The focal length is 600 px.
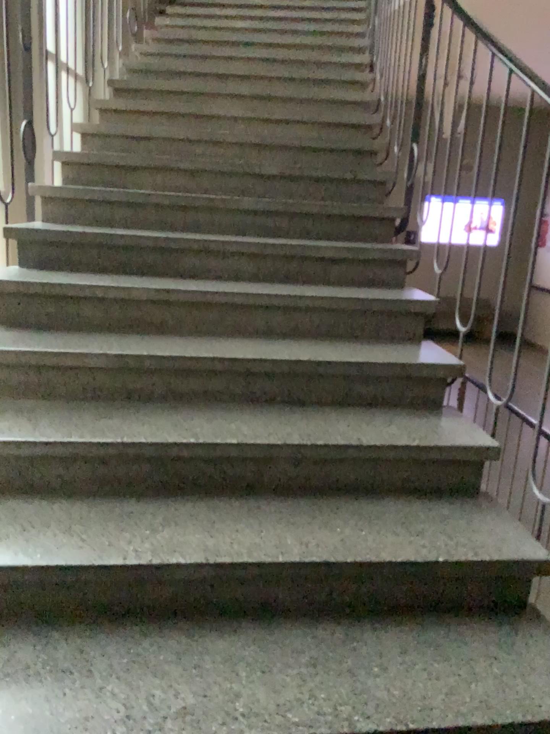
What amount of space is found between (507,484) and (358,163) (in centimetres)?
176

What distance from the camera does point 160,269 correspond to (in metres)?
2.31

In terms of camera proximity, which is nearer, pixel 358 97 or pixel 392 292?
pixel 392 292

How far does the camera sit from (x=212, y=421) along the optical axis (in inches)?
67.1

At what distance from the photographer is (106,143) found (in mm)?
3078

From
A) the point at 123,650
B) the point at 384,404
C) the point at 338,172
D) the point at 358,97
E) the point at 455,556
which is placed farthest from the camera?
the point at 358,97

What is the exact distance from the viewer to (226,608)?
1.38 meters

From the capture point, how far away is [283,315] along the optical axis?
7.11ft

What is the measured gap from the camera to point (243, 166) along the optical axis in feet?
9.66

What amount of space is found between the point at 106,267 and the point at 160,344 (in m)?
0.58

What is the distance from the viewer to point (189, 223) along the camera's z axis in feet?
8.41

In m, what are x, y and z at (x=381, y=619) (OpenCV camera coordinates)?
(0.25, 0.61, 1.40)

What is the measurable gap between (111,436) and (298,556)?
58 cm

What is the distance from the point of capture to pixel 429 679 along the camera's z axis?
122 cm

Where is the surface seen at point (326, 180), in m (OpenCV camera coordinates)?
(0.25, -0.85, 2.87)

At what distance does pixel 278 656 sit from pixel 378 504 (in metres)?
0.53

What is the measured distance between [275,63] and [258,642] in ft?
12.3

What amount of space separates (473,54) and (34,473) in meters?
1.88

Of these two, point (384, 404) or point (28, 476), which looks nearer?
point (28, 476)

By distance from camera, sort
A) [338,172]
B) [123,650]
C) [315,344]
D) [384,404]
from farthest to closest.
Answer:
[338,172] → [315,344] → [384,404] → [123,650]

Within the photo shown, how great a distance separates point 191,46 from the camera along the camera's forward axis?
419cm

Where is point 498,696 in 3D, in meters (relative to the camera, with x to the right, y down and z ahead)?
(0.44, 0.67, 1.19)

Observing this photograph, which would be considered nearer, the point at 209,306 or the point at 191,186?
the point at 209,306
